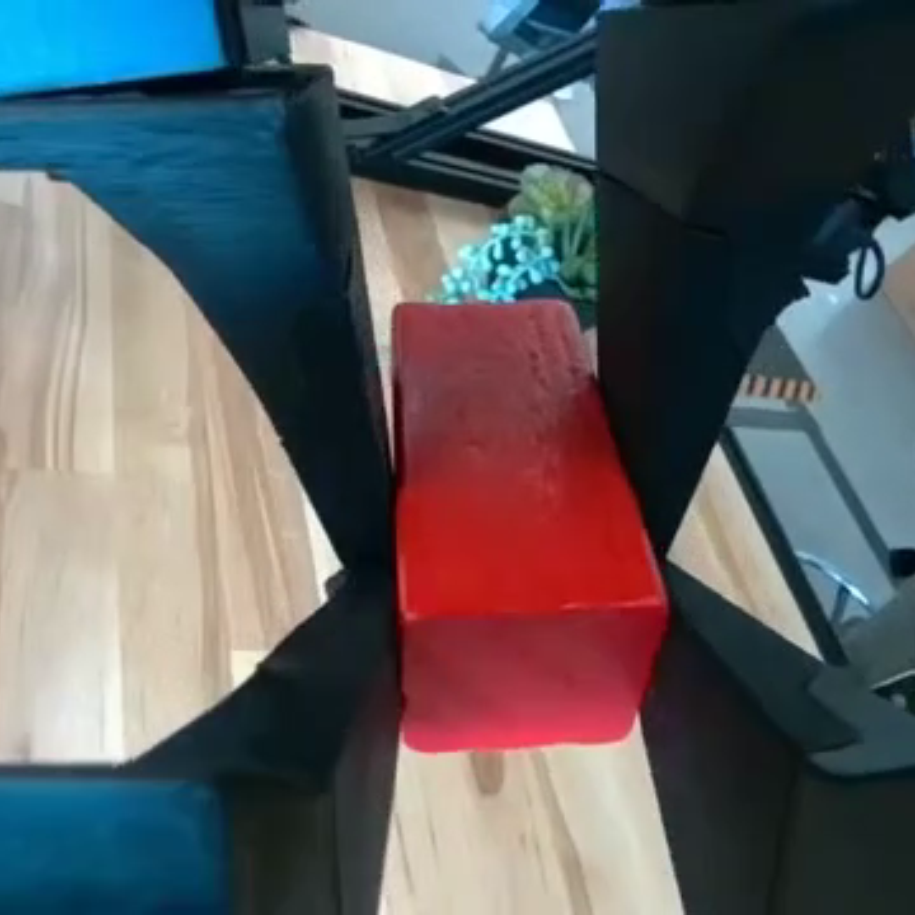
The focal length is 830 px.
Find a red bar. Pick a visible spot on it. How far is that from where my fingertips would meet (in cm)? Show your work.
Where the fingertips would meet: pixel (519, 609), depth: about 11.0 cm
Red bar: pixel (529, 588), depth: about 9.1 cm
Ahead = object depth - fingertip depth = 9.1 - 11.0 = -1.9 cm
Right of the fingertips: about 0.0 cm
Down from the fingertips: about -0.5 cm
Straight-line distance = sqrt(ahead^2 + right^2 + down^2) = sqrt((-1.9)^2 + 0.0^2 + (-0.5)^2) = 2.0 cm
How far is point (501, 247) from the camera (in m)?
0.516
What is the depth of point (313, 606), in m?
0.381
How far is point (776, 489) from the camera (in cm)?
215.5
